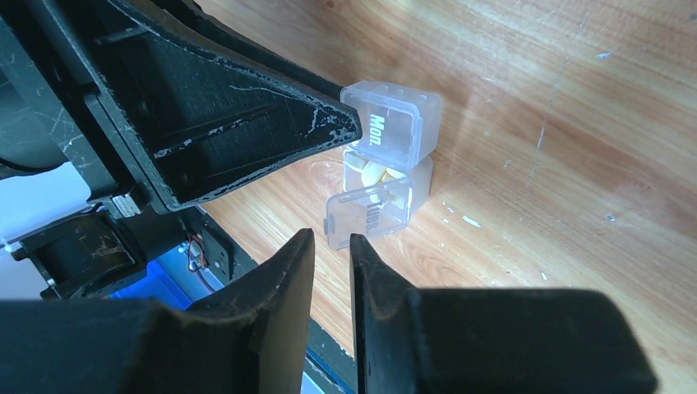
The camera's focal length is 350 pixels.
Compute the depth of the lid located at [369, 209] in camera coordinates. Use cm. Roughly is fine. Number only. 16
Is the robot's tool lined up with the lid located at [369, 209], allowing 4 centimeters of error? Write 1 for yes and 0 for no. 1
